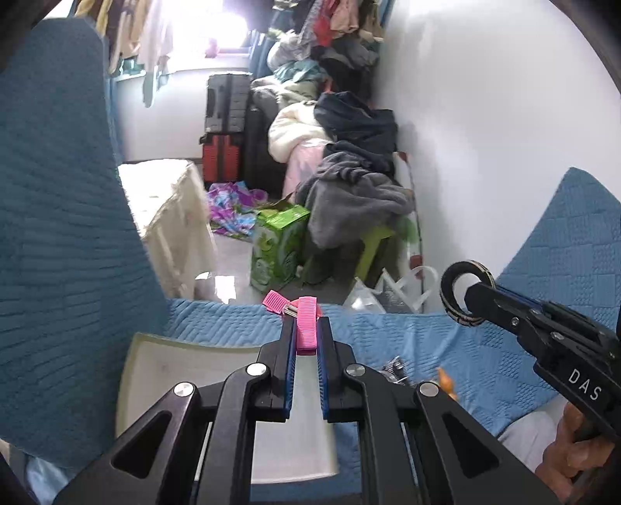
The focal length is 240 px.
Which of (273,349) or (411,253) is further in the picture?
(411,253)

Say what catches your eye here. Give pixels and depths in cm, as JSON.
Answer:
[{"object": "pink hair clip", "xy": [305, 324], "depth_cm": 12.2}, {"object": "white tray", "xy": [163, 365], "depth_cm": 31.8}]

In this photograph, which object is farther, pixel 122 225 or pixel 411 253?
pixel 411 253

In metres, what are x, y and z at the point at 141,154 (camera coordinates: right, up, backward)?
(-1.600, 1.042, -1.754)

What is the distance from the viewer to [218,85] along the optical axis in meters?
1.06

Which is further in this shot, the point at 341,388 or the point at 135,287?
the point at 135,287

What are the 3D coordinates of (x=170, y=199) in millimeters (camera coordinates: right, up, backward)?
(-329, 149, -503)

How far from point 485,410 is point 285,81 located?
1697 mm

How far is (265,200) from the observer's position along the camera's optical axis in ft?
4.78

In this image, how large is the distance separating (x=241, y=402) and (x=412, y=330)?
48.5 cm

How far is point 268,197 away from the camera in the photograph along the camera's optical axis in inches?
58.43

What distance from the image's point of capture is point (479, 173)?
0.57 metres

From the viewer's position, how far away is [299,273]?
1.09m

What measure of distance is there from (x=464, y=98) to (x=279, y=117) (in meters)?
0.92

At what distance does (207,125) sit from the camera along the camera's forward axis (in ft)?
4.01

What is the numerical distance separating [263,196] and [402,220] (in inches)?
38.47

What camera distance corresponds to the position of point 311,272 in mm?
1001

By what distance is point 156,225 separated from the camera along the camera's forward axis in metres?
0.43
